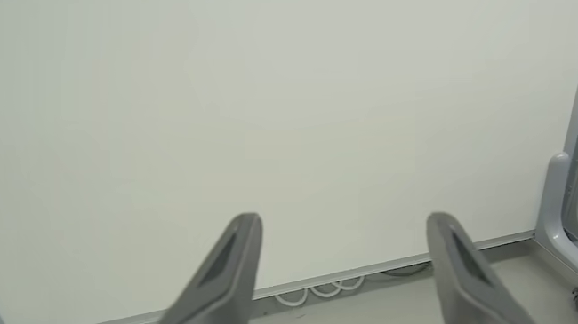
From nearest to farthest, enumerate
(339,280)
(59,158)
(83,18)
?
1. (83,18)
2. (59,158)
3. (339,280)

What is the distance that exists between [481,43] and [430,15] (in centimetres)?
9.4

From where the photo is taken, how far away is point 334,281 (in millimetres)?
752

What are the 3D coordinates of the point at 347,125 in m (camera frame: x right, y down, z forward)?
(0.083, -0.053, 0.631)

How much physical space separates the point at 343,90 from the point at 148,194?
0.303 m

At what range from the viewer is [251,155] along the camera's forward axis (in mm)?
629

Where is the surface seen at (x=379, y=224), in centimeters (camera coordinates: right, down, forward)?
(14.9, 10.3, 71.4)

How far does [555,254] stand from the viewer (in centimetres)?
74.2

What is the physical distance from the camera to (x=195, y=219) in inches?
25.81

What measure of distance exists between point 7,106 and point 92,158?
0.105 m

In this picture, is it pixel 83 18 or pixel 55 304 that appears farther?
pixel 55 304

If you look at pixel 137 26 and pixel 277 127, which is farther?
pixel 277 127

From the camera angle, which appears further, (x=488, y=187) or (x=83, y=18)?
(x=488, y=187)

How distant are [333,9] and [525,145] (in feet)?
1.318

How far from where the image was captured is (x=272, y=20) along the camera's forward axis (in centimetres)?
56.0

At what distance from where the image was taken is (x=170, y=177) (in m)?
0.625

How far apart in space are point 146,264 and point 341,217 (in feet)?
0.981

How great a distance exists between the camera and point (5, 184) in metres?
0.596

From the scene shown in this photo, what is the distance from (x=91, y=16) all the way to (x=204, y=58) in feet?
0.415

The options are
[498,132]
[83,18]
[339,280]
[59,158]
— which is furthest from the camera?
[339,280]

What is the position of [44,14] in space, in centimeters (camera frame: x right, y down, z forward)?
(-26.3, -16.0, 52.7)

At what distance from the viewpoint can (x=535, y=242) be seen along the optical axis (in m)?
0.869

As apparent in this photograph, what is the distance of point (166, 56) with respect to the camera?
561 mm
